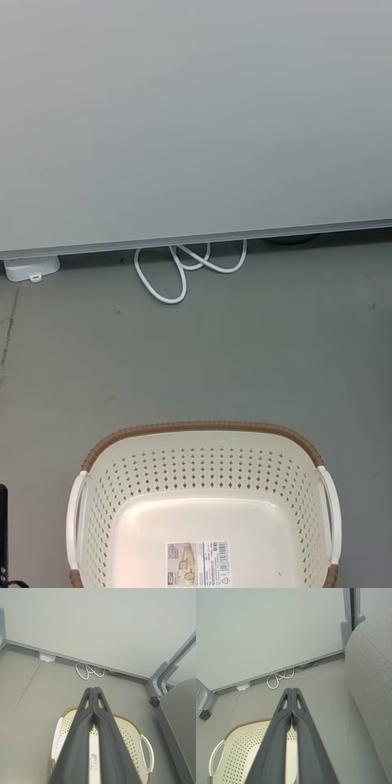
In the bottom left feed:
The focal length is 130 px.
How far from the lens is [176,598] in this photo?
1.918ft

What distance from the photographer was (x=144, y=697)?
2.945ft

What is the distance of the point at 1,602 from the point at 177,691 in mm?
904

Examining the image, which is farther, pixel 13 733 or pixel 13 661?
pixel 13 661

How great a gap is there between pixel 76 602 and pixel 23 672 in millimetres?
429

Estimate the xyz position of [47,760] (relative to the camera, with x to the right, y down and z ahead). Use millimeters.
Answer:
(-169, 253, 450)

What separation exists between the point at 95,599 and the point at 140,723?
65.1 cm

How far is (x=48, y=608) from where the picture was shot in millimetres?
588

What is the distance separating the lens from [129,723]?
0.495m

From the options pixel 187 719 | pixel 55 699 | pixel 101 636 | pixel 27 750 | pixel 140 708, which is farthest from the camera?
pixel 140 708

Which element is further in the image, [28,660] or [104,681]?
[104,681]

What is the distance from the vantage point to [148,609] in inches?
24.12

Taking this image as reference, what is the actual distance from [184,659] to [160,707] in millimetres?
392

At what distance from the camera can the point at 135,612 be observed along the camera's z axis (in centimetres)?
62.2

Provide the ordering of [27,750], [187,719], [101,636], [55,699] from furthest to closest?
[101,636] > [55,699] > [187,719] > [27,750]

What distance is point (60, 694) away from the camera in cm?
66.3

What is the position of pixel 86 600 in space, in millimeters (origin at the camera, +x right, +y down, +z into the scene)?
(-51, -382, 575)

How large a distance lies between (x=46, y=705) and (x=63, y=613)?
43.4 cm

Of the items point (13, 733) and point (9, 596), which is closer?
point (13, 733)

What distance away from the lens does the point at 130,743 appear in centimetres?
49.0

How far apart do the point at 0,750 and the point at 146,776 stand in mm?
461

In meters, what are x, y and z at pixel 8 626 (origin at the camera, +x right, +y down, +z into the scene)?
(-0.443, -0.295, 0.636)

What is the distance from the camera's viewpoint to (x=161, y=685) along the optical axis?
0.943 m
